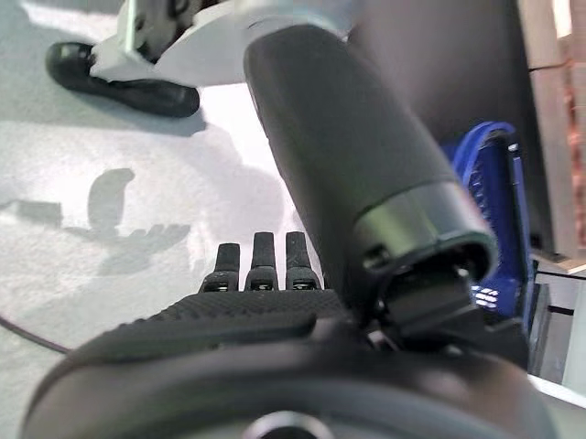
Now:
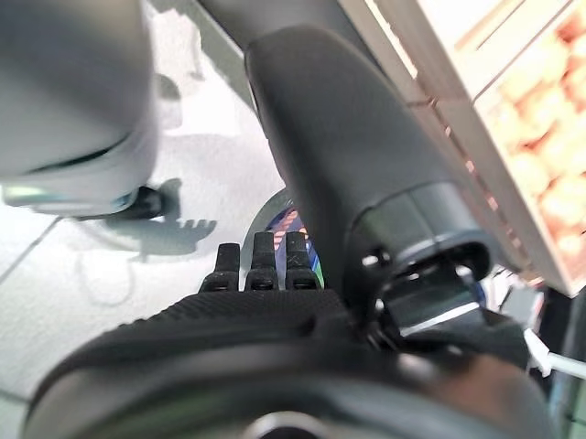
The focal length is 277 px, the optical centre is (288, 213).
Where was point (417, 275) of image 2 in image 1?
on the gripper
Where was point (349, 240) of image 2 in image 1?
on the gripper
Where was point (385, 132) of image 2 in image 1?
on the gripper
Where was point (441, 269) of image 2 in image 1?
on the gripper
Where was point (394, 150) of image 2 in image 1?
on the gripper
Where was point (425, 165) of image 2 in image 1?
on the gripper
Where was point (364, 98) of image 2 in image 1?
on the gripper
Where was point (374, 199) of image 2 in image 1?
moved
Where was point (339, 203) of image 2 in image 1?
on the gripper
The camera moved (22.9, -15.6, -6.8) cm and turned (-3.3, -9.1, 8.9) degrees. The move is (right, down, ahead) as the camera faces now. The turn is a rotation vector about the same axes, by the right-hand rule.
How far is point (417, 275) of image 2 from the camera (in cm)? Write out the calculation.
Match in image 1: it moves with the camera, so can't triangulate
Estimated depth ~ 5.9 cm
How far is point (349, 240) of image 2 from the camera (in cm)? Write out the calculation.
Match in image 1: it moves with the camera, so can't triangulate
Estimated depth ~ 5.8 cm
